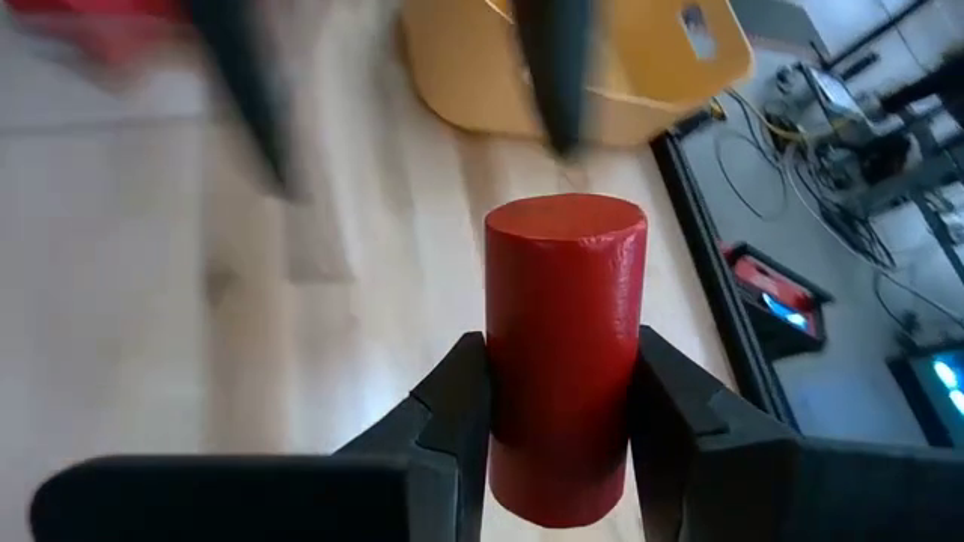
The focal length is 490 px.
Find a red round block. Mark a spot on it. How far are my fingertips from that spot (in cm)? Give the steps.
Where the fingertips would meet: pixel (534, 357), depth ≈ 10.9 cm
Red round block: pixel (567, 238), depth ≈ 7.6 cm
Ahead = object depth − fingertip depth = 7.6 − 10.9 = -3.3 cm
Right of the fingertips ≈ 0.2 cm
Down from the fingertips ≈ -2.4 cm
Distance = √(ahead² + right² + down²) = √((-3.3)² + 0.2² + (-2.4)²) = 4.1 cm
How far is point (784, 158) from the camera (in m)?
2.58
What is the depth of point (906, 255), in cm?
274.2
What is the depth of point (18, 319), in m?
0.23
